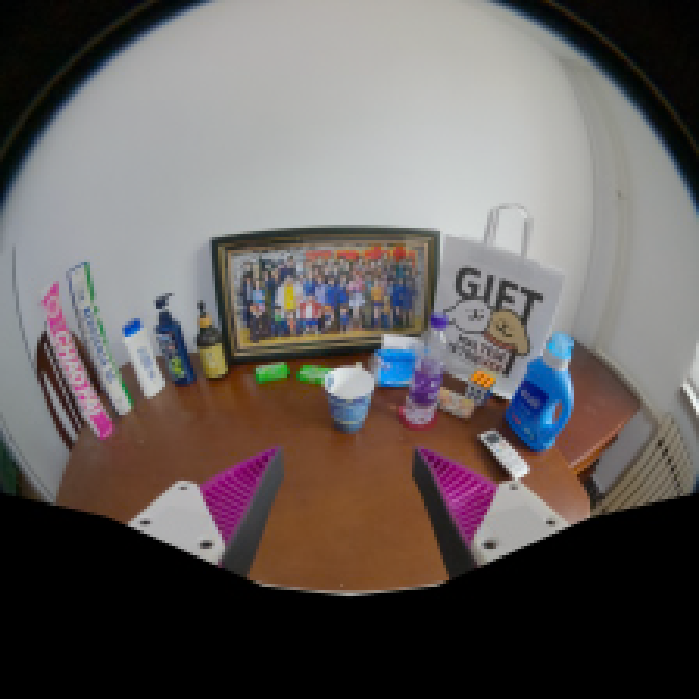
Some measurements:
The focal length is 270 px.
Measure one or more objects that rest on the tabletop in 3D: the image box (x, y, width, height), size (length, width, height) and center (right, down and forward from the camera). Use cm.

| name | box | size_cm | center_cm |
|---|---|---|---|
| blue and white cup | [325, 365, 49, 69] | [9.3, 8.9, 10.9] | [0.0, 10.3, 52.1] |

